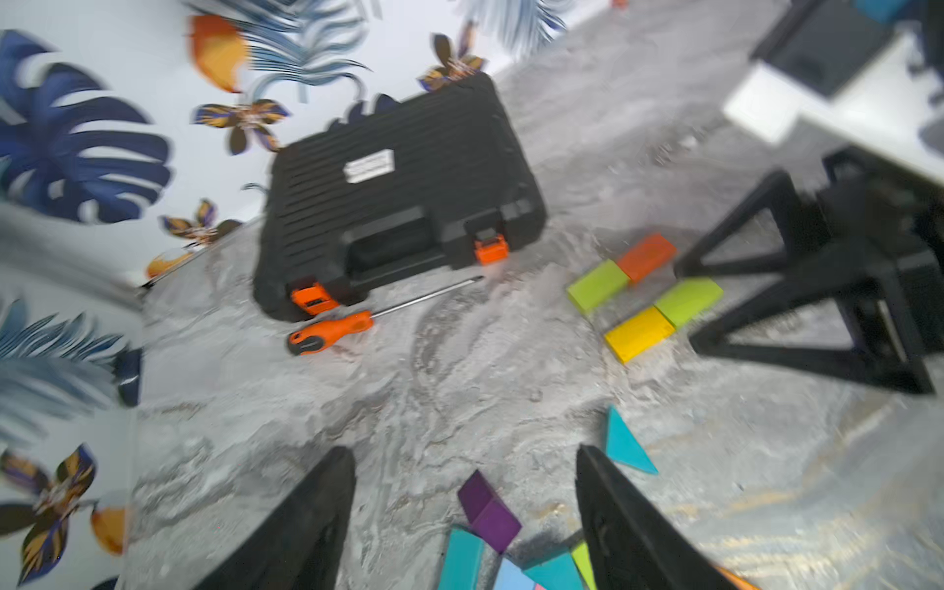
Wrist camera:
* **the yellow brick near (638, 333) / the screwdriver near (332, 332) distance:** 350 mm
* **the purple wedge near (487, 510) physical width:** 35 mm
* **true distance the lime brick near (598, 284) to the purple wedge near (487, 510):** 238 mm
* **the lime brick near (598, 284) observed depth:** 368 mm
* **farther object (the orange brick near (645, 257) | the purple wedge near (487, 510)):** the orange brick
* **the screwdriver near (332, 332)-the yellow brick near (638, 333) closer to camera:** the yellow brick
